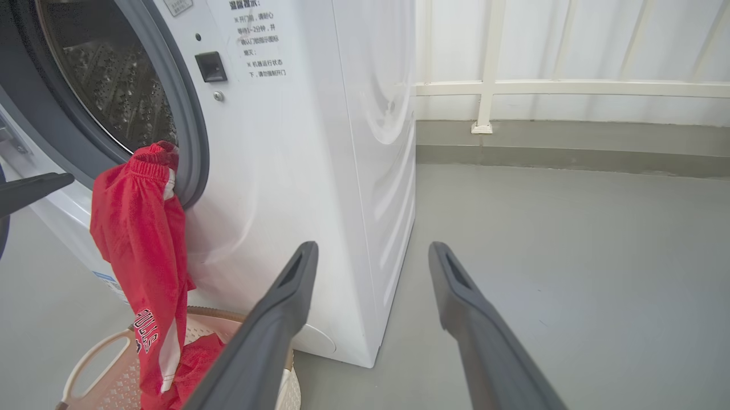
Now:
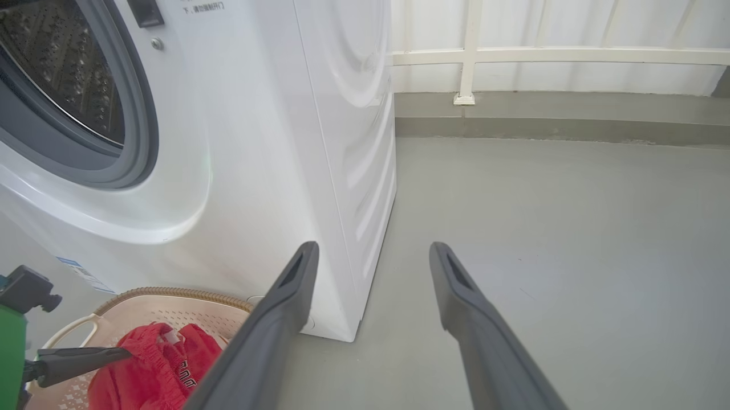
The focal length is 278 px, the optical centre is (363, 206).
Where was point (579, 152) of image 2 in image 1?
[598, 182]
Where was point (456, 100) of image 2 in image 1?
[474, 129]
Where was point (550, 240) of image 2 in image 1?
[569, 272]
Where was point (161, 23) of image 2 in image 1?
[224, 79]
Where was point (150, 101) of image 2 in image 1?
[205, 141]
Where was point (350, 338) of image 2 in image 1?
[369, 364]
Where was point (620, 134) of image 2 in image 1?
[640, 165]
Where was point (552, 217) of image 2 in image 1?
[571, 248]
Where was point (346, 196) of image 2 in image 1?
[373, 227]
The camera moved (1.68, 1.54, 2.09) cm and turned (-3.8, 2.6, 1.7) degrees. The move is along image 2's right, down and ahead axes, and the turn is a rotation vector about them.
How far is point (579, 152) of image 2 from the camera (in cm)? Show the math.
In image 1: (598, 182)
Lens distortion: small
With the camera's turn undone = (598, 182) rotated by (3.8, -2.6, -1.7) degrees = (578, 158)
Disparity in y = 158 - 152 = 6 px, too small to triangulate
Depth ~ 81.3 cm
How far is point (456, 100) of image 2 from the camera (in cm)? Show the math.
In image 1: (474, 129)
Lens distortion: small
With the camera's turn undone = (474, 129) rotated by (3.8, -2.6, -1.7) degrees = (459, 107)
Disparity in y = 107 - 100 = 7 px, too small to triangulate
Depth ~ 91.0 cm
